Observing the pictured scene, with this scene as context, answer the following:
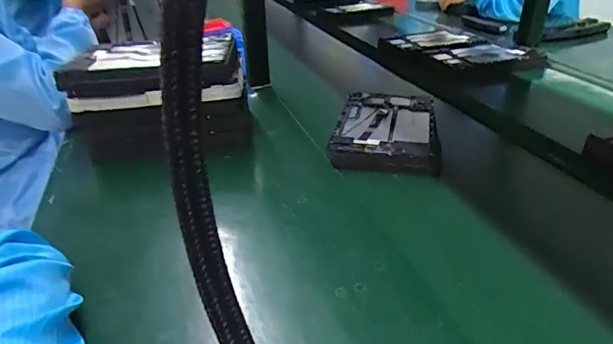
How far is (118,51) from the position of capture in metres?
0.68

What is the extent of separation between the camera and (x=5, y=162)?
0.83 meters

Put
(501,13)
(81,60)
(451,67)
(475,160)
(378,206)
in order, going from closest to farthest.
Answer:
(378,206) → (81,60) → (451,67) → (475,160) → (501,13)

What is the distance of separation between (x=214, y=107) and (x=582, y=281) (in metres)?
0.86

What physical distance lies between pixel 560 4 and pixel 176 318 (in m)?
1.47

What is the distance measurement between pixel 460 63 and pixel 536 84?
201mm

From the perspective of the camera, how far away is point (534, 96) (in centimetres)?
104.8

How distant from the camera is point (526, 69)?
99.0 centimetres

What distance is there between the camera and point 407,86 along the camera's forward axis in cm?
99.9

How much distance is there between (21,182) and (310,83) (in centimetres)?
63.3

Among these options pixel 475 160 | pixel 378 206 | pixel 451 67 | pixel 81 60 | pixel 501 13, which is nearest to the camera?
pixel 378 206

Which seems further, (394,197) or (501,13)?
(501,13)

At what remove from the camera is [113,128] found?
645 millimetres

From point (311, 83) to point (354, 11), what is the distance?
2.016 ft

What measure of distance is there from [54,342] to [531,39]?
3.647 ft

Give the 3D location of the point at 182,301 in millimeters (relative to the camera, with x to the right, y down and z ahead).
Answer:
(-118, 123, 416)

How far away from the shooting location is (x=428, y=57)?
0.98 meters

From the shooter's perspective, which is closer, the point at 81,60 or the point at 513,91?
the point at 81,60

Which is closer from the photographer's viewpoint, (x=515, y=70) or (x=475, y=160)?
(x=515, y=70)

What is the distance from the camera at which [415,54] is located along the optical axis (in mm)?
1042

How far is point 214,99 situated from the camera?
2.145ft

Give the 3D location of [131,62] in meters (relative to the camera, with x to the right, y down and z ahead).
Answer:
(-0.256, -0.159, 0.637)

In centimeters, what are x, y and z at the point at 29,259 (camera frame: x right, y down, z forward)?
(-21.9, 6.9, 34.6)
